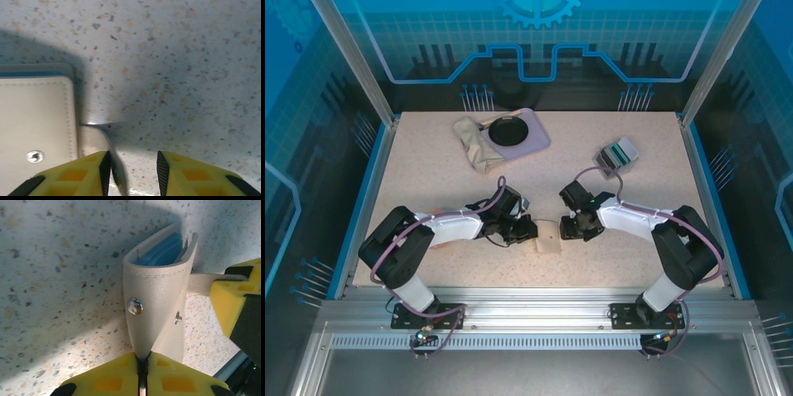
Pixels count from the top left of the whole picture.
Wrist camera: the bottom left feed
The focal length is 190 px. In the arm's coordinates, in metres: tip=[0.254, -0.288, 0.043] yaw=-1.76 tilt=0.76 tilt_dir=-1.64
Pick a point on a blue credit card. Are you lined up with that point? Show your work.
Blue credit card: at (160, 253)
Spot straight below the gripper: (105, 335)
Offset right in the picture ~ 0.032 m
Offset up in the picture ~ 0.046 m
Picture right, in the arm's axes = (cos(yaw), sin(yaw)) = (cos(-1.76), sin(-1.76)) = (-0.188, -0.982)
Picture up, in the arm's axes = (-sin(yaw), cos(yaw)) = (0.982, -0.188)
Move = offset right * picture right + offset up * picture up = 0.032 * (-0.188, -0.982) + 0.046 * (0.982, -0.188) = (0.039, -0.040) m
Goal = tip + move = (0.254, -0.288) + (0.039, -0.040) = (0.293, -0.328) m
Distance to move = sqrt(0.039**2 + (-0.040)**2) = 0.056 m
Lined up (within 0.02 m)? 0.056 >= 0.02, so no
